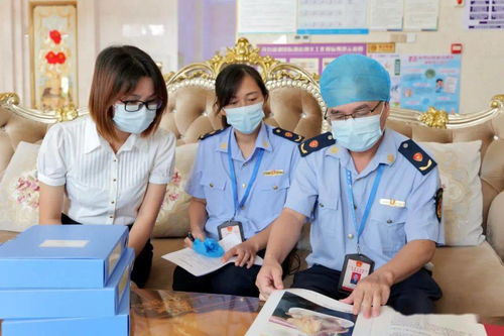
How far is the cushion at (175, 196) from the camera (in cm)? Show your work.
Edges: (179, 145), (170, 237)
Real size ≈ 37.9 cm
Apparent size = √((179 − 170)² + (237 − 145)²) = 92 px
Focal length ≈ 500 px
Depth = focal length × real size ÷ apparent size = 500 × 37.9 ÷ 92 = 206.0 cm
